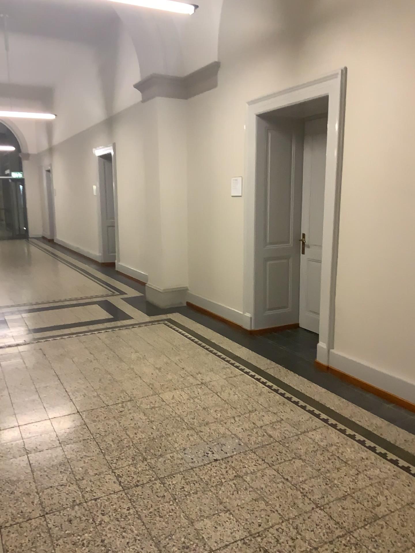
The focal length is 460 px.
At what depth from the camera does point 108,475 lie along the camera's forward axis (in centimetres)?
254

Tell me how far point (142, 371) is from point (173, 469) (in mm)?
1506

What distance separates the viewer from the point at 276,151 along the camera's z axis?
16.2ft

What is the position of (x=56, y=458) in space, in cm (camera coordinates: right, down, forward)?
(-88, 110, 270)

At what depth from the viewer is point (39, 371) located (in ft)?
13.2

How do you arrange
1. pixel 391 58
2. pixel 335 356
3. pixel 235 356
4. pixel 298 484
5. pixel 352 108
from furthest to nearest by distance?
pixel 235 356 > pixel 335 356 > pixel 352 108 > pixel 391 58 > pixel 298 484

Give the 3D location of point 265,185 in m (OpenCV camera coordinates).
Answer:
(0.61, -0.88, 4.77)

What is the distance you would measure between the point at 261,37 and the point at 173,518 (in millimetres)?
4234

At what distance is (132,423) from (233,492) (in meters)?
0.97

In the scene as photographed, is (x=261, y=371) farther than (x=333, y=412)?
Yes

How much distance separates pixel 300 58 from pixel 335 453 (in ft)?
10.7

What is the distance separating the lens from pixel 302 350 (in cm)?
457

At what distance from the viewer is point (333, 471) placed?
2572 millimetres

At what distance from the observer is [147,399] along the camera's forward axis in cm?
347

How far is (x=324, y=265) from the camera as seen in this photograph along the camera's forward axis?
3.94 metres

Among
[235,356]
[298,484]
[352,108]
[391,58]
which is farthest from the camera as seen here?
[235,356]

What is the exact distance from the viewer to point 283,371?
401cm

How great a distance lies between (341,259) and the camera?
3.88m

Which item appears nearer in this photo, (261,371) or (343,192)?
(343,192)

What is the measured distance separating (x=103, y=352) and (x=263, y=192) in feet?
7.47

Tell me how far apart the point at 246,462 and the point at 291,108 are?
3144 mm

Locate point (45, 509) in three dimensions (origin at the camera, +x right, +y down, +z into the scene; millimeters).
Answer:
(-799, 1187, 2281)

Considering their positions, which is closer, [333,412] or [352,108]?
[333,412]
